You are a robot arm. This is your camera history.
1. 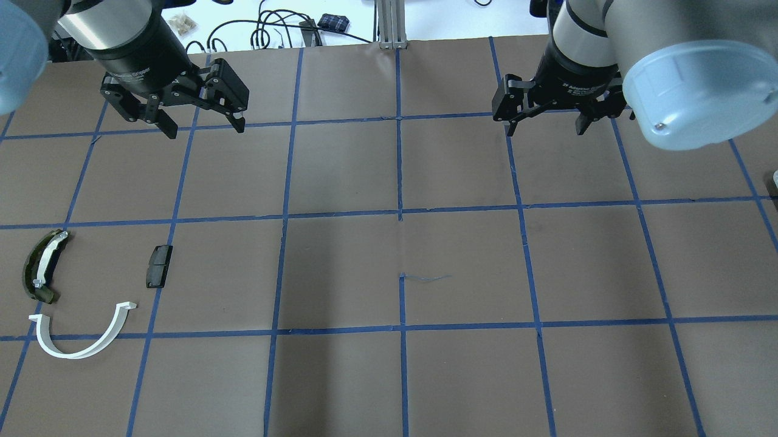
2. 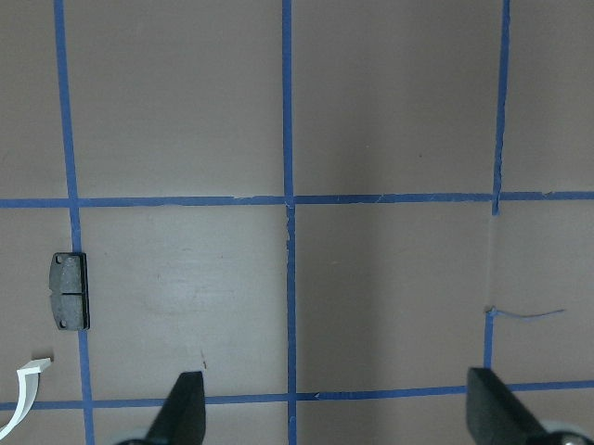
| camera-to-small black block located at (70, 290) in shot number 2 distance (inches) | 18.9 |
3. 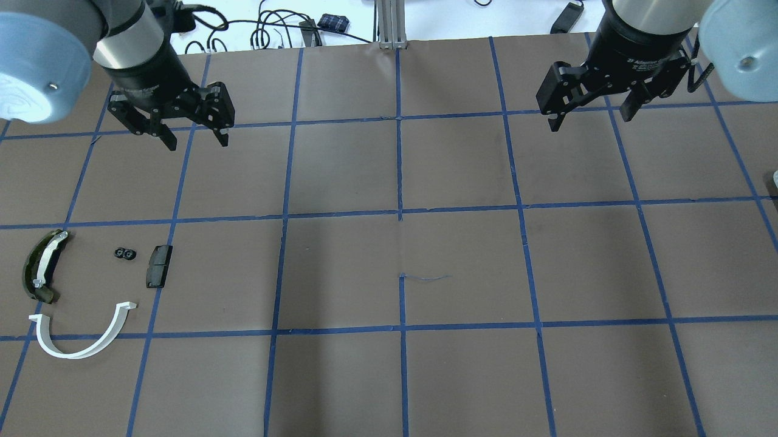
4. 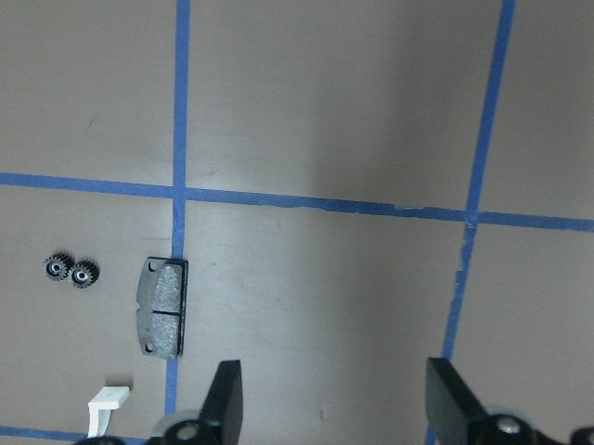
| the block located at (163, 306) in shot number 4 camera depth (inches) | 14.4 |
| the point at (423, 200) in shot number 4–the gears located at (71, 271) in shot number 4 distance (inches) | 11.7 |
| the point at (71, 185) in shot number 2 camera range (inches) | 18.7 |
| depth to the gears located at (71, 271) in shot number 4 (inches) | 14.1 |
